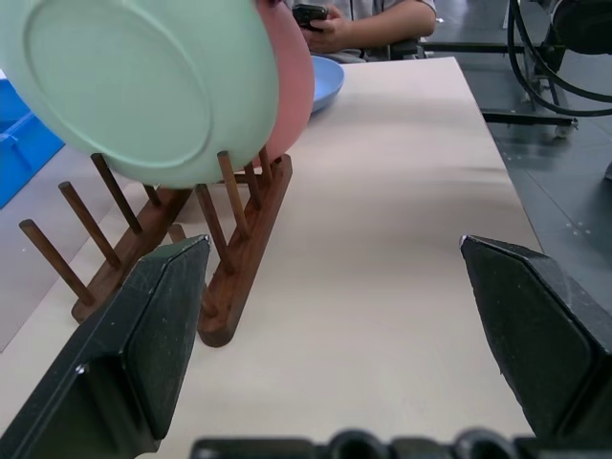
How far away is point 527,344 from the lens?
7.4 cm

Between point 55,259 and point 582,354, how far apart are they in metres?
0.292

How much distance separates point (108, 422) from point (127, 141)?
0.258 metres

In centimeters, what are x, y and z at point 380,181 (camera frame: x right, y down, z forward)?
(7.5, -5.0, 37.8)

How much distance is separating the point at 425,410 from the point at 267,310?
0.123m

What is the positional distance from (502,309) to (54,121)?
31.9 cm

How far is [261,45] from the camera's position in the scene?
0.763 ft

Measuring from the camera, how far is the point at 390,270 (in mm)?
292

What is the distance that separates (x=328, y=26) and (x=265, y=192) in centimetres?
63.0

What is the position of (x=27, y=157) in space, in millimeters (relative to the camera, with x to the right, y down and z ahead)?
(-330, -89, 446)

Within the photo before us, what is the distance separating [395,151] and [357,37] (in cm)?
58.7

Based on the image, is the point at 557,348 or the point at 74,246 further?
the point at 74,246

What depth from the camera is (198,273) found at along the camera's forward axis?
93mm

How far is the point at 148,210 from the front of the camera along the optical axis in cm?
35.9

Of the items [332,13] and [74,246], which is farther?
[332,13]

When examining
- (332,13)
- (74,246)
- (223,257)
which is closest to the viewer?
(223,257)

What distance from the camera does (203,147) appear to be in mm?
269

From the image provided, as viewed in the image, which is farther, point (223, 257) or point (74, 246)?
point (74, 246)

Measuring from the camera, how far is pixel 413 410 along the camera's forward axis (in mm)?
213

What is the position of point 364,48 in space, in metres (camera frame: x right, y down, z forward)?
(0.147, -0.447, 0.913)

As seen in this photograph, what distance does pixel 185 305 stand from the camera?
8.2cm

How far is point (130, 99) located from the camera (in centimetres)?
25.3

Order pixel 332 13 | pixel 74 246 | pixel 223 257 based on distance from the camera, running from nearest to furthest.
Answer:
pixel 223 257, pixel 74 246, pixel 332 13
